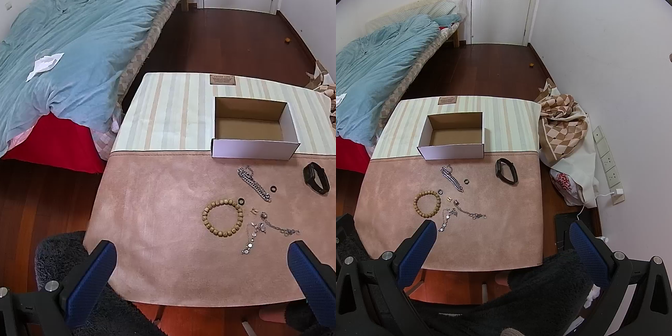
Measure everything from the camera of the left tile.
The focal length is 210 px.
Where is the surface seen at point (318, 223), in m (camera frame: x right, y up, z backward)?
(0.304, -0.113, -0.334)

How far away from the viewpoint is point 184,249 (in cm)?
36.3

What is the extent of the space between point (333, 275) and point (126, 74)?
735 millimetres

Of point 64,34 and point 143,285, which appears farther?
point 64,34

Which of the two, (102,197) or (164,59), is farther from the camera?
(164,59)

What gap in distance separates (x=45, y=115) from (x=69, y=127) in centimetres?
9.1

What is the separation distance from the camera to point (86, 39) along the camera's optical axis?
0.525 meters

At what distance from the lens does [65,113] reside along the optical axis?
49.6 cm

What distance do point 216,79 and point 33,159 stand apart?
0.829 m

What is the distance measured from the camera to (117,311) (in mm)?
296

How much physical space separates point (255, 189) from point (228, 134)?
0.146 m

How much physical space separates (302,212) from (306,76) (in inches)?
52.22

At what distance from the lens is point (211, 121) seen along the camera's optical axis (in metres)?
0.490

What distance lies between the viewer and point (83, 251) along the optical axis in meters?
0.374

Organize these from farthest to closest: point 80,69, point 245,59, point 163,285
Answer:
point 245,59
point 80,69
point 163,285

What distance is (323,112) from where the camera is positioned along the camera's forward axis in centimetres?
46.1

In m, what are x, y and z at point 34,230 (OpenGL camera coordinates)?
(-0.736, -0.312, -0.915)

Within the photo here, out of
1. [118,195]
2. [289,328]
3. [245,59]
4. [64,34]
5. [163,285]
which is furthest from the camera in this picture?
[245,59]

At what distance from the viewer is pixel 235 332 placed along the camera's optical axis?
0.577 meters

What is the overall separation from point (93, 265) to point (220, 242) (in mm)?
313

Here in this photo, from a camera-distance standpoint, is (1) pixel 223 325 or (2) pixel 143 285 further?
(1) pixel 223 325

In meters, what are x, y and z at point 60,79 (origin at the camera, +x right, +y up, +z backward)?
(-0.288, 0.232, -0.459)

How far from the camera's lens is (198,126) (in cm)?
49.0
